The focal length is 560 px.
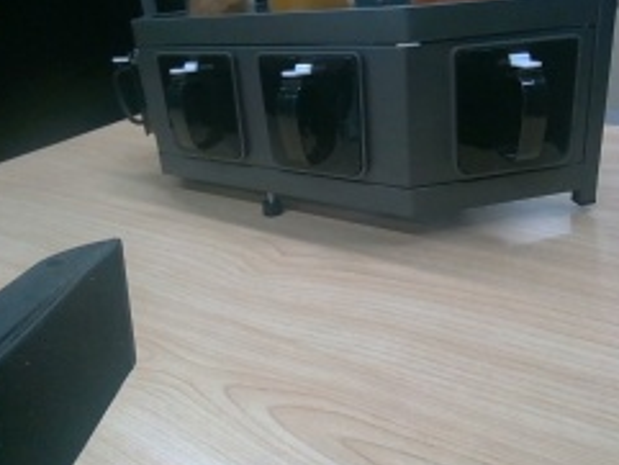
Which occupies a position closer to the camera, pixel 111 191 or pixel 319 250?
pixel 319 250

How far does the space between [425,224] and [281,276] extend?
0.401ft

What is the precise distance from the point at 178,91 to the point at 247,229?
0.128 m

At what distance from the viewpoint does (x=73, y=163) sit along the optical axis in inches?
27.70

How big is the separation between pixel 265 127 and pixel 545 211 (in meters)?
0.231

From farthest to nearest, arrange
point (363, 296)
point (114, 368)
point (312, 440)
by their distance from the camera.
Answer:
point (363, 296), point (312, 440), point (114, 368)

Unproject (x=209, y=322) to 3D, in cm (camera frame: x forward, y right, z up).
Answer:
(34.0, -5.9, -5.4)

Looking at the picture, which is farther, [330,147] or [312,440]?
[330,147]

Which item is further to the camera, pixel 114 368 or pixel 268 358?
pixel 268 358

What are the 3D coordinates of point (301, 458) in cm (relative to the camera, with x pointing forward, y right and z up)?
(24.0, -0.3, -9.6)

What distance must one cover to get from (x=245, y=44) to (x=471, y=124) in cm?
18.5

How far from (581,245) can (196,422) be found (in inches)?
10.47

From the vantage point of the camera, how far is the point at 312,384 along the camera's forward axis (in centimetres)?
28.1

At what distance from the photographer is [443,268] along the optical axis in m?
0.363

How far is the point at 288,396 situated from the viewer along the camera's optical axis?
0.902 ft

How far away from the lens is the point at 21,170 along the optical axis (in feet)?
2.284

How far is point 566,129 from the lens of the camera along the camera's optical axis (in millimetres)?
371

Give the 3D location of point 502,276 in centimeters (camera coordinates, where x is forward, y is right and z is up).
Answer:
(34.4, 12.1, -2.7)

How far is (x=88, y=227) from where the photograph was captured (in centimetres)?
50.3

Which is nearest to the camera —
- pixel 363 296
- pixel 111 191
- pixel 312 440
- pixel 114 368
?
pixel 114 368

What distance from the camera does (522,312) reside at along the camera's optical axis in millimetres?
307

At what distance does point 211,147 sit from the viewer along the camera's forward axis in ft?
1.643

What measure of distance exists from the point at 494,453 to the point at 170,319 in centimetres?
20.4
